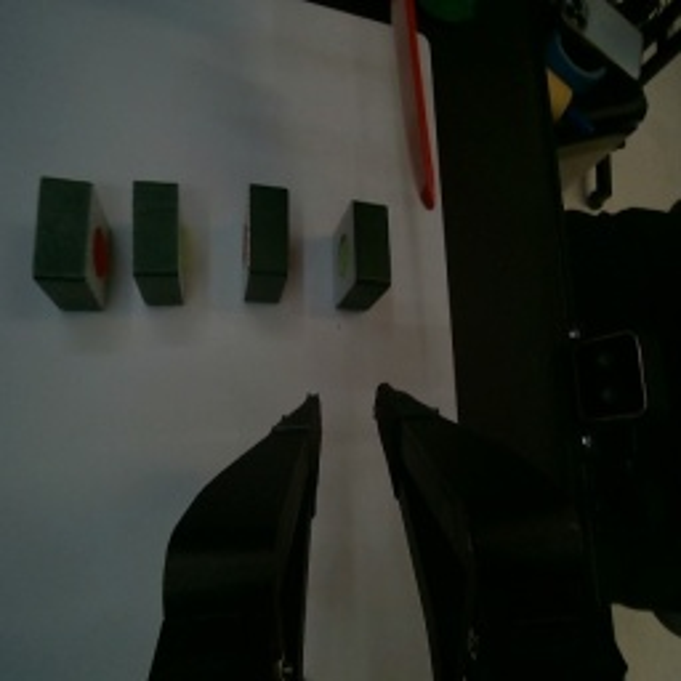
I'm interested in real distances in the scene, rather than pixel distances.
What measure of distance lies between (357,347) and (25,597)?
0.17m

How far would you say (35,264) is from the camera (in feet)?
0.53

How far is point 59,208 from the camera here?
0.553 feet

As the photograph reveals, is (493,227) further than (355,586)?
Yes

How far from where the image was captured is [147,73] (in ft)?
0.74

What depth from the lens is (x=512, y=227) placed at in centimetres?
27.0

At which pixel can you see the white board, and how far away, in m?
[158, 107], 0.224 m

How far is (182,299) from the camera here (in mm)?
201

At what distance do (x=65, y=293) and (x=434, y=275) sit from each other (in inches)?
7.54

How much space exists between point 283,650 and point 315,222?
0.19m

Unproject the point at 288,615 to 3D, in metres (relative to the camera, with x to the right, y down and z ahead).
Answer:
(-0.013, 0.050, 0.099)

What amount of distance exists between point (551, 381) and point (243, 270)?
0.20 meters

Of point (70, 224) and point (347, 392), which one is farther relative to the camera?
point (347, 392)

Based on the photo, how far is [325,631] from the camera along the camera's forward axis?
0.651 ft

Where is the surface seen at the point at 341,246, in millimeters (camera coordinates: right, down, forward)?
(0, -38, 220)

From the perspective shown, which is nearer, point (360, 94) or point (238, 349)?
point (238, 349)

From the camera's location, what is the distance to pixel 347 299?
0.22 m

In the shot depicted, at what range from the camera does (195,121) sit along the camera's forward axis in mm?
228
